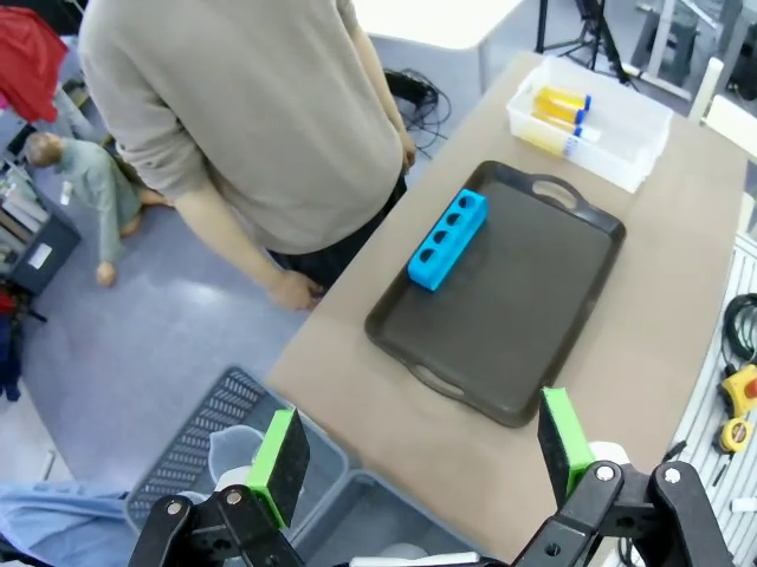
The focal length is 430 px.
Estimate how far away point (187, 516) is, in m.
0.086
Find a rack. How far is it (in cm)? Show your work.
Location: (450, 240)
Opposite edges: (416, 284), (481, 195)
Size in pixels = √((481 − 416)² + (284 − 195)²) = 110 px
Real size ≈ 17.9 cm
Distance from the camera = focal length × real size / size in pixels = 430 × 17.9 / 110 = 70.0 cm
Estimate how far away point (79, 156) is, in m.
1.732
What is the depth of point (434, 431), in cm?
59.4
